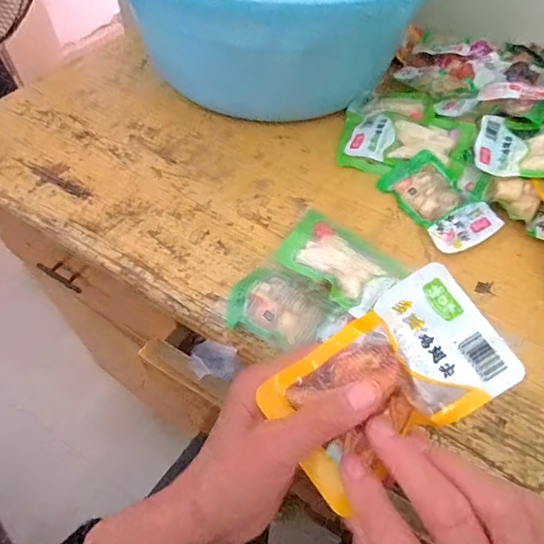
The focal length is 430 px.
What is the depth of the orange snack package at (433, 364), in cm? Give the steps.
Opposite edges: (302, 470), (490, 322)
Physical size ≈ 13.7 cm
Size in the image = sqrt((490 - 302)^2 + (470 - 322)^2) = 239 px
Distance = focal length * physical size / size in the image = 430 * 13.7 / 239 = 24.6 cm
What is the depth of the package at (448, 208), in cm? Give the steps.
Opposite edges: (401, 162), (481, 243)
Physical size ≈ 12.5 cm
Size in the image = sqrt((481 - 401)^2 + (243 - 162)^2) = 114 px
Distance = focal length * physical size / size in the image = 430 * 12.5 / 114 = 47.1 cm
